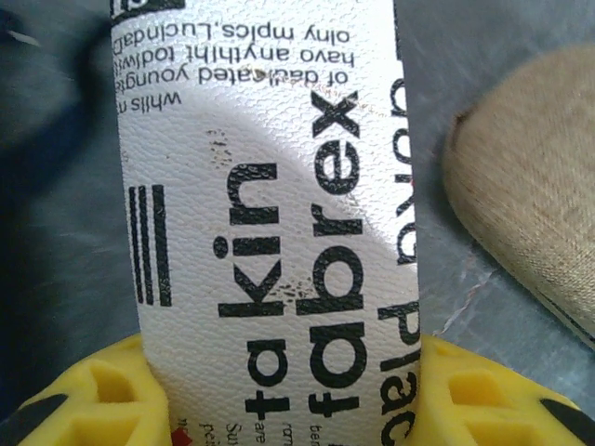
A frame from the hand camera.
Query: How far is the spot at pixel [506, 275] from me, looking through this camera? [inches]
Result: 4.7 in.
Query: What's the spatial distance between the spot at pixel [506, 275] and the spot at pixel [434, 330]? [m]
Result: 0.030 m.
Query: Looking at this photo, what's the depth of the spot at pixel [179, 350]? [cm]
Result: 6.5 cm.
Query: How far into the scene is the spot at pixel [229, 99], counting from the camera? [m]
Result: 0.062 m.
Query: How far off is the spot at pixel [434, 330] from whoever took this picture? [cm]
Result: 12.5 cm.
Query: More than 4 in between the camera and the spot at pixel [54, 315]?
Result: Yes.
